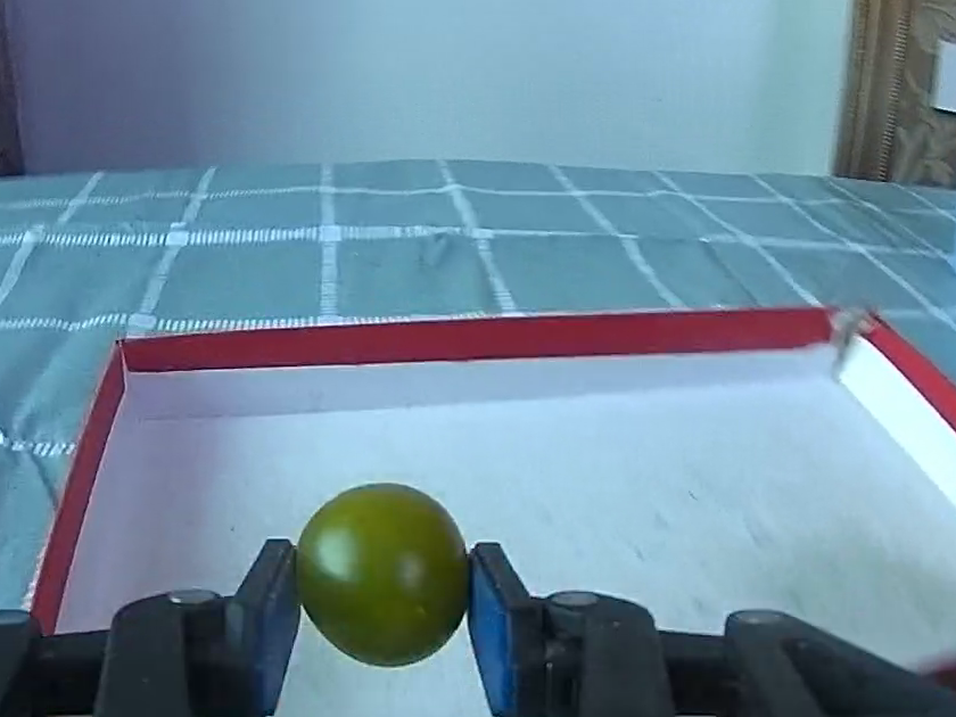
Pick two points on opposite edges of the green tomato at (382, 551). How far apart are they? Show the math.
Actual size ≈ 3.1 cm
Endpoints: (382, 484), (382, 665)
Size in the image = 665 − 484 = 181 px
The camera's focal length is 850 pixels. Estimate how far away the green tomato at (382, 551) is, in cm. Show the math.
Depth = focal length × actual size / size in the image = 850 × 3.1 / 181 = 14.6 cm
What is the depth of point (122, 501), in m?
0.272
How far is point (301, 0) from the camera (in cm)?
110.7
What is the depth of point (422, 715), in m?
0.202
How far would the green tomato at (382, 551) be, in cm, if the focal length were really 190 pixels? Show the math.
Depth = focal length × actual size / size in the image = 190 × 3.1 / 181 = 3.3 cm
